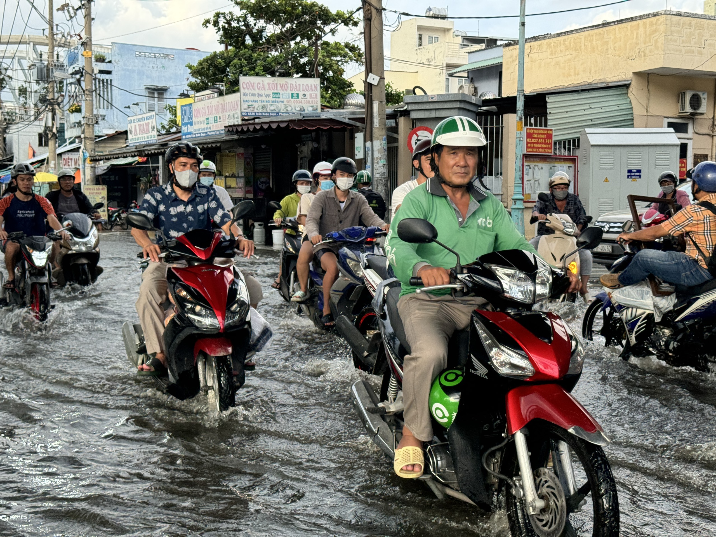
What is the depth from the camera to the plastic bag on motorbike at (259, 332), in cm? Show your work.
Edge pixels: (254, 308), (254, 351)
Real size across the view ≈ 30.6 cm
Size in the image = 351 - 308 = 43 px
Focal length ≈ 750 px
Depth = focal length · real size / size in the image = 750 · 30.6 / 43 = 533.7 cm
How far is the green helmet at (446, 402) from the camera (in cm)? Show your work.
Edge pixels: (455, 369), (445, 427)
Real size across the view ≈ 26.6 cm
Size in the image = √((455 - 445)² + (427 - 369)²) = 59 px
Depth = focal length · real size / size in the image = 750 · 26.6 / 59 = 338.1 cm
